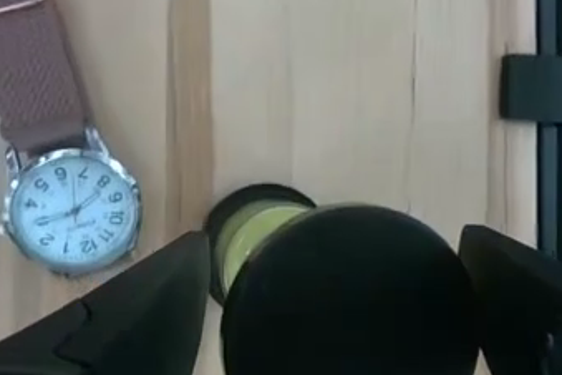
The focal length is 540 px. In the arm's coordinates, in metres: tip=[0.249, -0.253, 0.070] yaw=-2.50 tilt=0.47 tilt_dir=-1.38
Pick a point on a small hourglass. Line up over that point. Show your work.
Small hourglass: pixel (348, 326)
Spot straight below the gripper: (341, 249)
Offset right in the picture ≈ -0.006 m
Offset up in the picture ≈ -0.011 m
Picture right, in the arm's axes = (cos(yaw), sin(yaw)) = (cos(-2.50), sin(-2.50)) = (-0.801, -0.598)
Picture up, in the arm's axes = (-sin(yaw), cos(yaw)) = (0.598, -0.801)
Move = offset right · picture right + offset up · picture up = -0.006 · (-0.801, -0.598) + (-0.011) · (0.598, -0.801) = (-0.002, 0.012) m
New position = tip + move = (0.249, -0.253) + (-0.002, 0.012) = (0.247, -0.241) m
Distance to move = √((-0.002)² + 0.012²) = 0.012 m
Lined up already (within 0.02 m)? 0.012 < 0.02, so yes
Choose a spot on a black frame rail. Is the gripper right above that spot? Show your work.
Black frame rail: pixel (554, 50)
Spot straight below the gripper: (341, 249)
Offset right in the picture ≈ 0.114 m
Offset up in the picture ≈ 0.068 m
Picture right, in the arm's axes = (cos(yaw), sin(yaw)) = (cos(-2.50), sin(-2.50)) = (-0.801, -0.598)
Picture up, in the arm's axes = (-sin(yaw), cos(yaw)) = (0.598, -0.801)
Move = offset right · picture right + offset up · picture up = 0.114 · (-0.801, -0.598) + 0.068 · (0.598, -0.801) = (-0.051, -0.123) m
New position = tip + move = (0.249, -0.253) + (-0.051, -0.123) = (0.198, -0.376) m
Distance to move = √((-0.051)² + (-0.123)²) = 0.133 m
Lined up (within 0.02 m)? 0.133 ≥ 0.02, so no
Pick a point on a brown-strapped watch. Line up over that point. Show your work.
Brown-strapped watch: pixel (57, 168)
Spot straight below the gripper: (341, 249)
Offset right in the picture ≈ -0.067 m
Offset up in the picture ≈ 0.019 m
Picture right, in the arm's axes = (cos(yaw), sin(yaw)) = (cos(-2.50), sin(-2.50)) = (-0.801, -0.598)
Picture up, in the arm's axes = (-sin(yaw), cos(yaw)) = (0.598, -0.801)
Move = offset right · picture right + offset up · picture up = -0.067 · (-0.801, -0.598) + 0.019 · (0.598, -0.801) = (0.065, 0.025) m
New position = tip + move = (0.249, -0.253) + (0.065, 0.025) = (0.314, -0.228) m
Distance to move = √(0.065² + 0.025²) = 0.070 m
Lined up already (within 0.02 m)? 0.070 ≥ 0.02, so no
